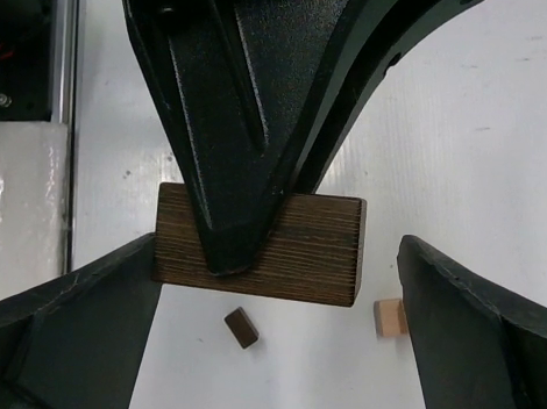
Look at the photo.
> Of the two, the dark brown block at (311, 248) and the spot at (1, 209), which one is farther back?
The spot at (1, 209) is the farther one.
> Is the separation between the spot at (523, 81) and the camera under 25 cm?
nope
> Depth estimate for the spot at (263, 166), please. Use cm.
Close to 12.0 cm.
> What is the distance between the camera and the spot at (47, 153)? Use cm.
The spot at (47, 153) sits about 41.6 cm away.
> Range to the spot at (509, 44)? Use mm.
Depth: 440 mm.
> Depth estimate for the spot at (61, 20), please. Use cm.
43.5 cm, roughly.
